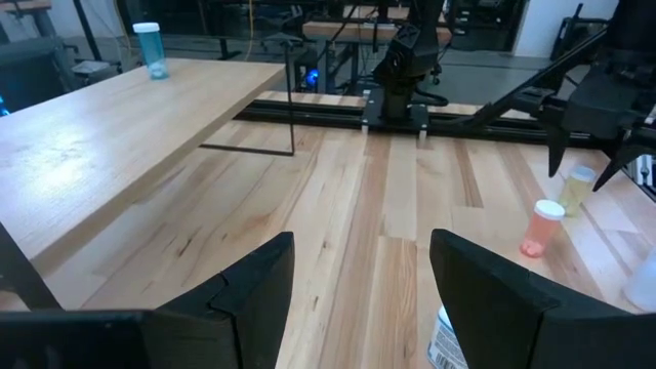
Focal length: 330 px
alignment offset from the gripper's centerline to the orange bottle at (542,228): 20.8 cm to the right, 10.0 cm down.
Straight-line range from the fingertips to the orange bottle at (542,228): 31.2 cm.
